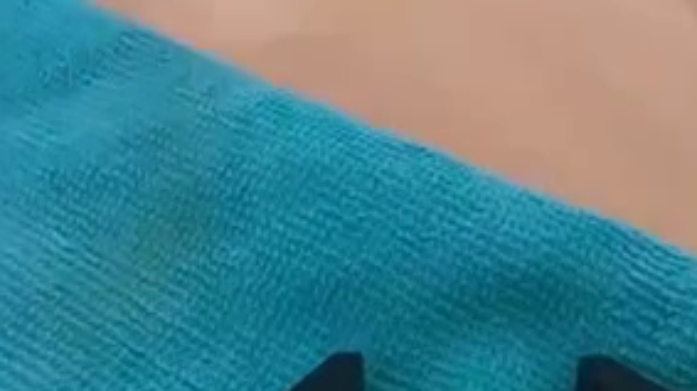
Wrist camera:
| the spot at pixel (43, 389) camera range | 116mm |
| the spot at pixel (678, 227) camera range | 124mm |
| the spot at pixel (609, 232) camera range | 121mm |
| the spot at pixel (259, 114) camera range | 145mm |
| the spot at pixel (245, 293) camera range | 124mm |
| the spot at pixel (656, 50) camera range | 154mm |
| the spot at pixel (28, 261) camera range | 130mm |
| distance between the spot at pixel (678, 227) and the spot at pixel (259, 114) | 74mm |
